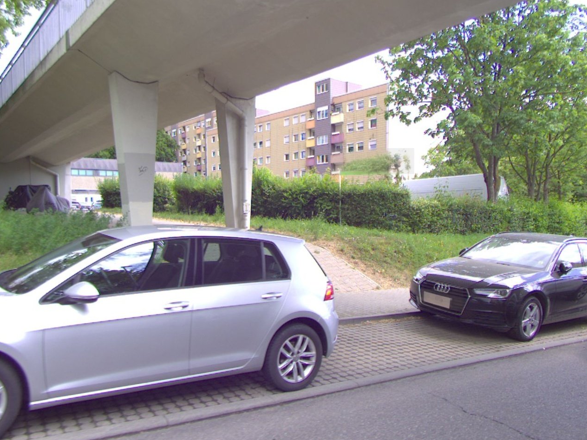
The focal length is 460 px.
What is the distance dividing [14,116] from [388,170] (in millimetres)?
13346

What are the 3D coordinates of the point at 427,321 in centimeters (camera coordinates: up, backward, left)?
(-156, -742, -212)

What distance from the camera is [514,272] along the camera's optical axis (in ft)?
22.9

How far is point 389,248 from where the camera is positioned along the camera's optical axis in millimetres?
12210

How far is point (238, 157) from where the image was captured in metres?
12.5

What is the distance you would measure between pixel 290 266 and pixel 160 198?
20938 mm

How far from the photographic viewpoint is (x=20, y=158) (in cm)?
2522

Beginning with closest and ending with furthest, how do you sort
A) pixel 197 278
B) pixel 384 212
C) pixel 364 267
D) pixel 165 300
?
pixel 165 300 → pixel 197 278 → pixel 364 267 → pixel 384 212

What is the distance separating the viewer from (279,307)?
13.5 ft

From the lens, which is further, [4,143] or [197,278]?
[4,143]

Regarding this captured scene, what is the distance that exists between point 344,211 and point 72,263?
12.2m

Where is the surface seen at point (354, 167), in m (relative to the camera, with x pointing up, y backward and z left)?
(1.63, -15.09, -1.95)

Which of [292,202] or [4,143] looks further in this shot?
[4,143]

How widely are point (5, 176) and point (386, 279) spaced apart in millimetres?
23399

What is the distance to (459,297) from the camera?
676cm

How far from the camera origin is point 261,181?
1700cm

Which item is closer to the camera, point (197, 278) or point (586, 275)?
point (197, 278)

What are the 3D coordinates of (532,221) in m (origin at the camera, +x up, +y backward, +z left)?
(-0.07, -20.03, -9.93)

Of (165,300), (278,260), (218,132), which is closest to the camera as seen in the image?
(165,300)

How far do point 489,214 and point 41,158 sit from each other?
23847 millimetres

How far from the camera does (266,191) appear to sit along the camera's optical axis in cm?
1696

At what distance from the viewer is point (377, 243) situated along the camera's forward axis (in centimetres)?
1234

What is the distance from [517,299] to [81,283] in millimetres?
5860
